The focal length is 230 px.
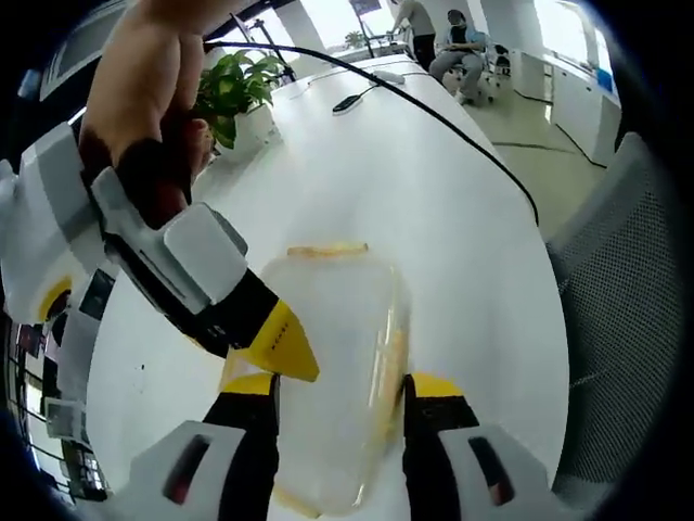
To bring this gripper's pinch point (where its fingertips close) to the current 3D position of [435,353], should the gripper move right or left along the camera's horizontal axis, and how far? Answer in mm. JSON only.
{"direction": "right", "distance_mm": 77}

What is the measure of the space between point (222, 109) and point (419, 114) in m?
0.439

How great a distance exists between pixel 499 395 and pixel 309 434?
0.163m

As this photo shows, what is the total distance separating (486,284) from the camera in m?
0.182

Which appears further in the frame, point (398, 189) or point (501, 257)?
point (398, 189)

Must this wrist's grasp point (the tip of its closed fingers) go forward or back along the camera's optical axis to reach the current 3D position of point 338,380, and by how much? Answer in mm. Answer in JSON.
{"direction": "forward", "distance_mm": 58}

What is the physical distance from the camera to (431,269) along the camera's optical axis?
0.209 meters

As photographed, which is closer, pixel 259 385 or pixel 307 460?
pixel 259 385

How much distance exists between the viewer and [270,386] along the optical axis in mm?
92

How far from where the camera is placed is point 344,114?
482 millimetres

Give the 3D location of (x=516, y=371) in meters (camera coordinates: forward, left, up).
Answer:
(0.135, -0.142, -0.085)

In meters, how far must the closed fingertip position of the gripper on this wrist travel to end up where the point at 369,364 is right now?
0.070

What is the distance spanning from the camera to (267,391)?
88 millimetres

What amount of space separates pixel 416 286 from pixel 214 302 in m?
0.177

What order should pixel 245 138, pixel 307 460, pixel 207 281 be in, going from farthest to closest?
pixel 245 138
pixel 307 460
pixel 207 281

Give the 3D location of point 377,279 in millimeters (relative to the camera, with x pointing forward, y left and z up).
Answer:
(223, -33, -11)

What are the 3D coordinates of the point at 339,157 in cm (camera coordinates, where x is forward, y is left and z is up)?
(36.4, 0.7, 19.0)

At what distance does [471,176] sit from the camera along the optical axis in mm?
253

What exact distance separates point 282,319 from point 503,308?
182 mm

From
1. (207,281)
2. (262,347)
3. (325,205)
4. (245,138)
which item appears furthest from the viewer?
(245,138)

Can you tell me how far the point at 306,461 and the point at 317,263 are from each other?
8.19 inches

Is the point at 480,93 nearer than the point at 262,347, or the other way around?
the point at 262,347

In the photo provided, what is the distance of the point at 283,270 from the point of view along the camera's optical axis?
0.269m

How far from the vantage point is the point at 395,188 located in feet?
0.923

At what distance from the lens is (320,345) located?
0.674ft

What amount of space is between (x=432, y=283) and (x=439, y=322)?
1.51 inches

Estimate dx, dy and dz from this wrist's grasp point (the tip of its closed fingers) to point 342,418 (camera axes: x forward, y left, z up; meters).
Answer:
(0.039, -0.001, -0.075)
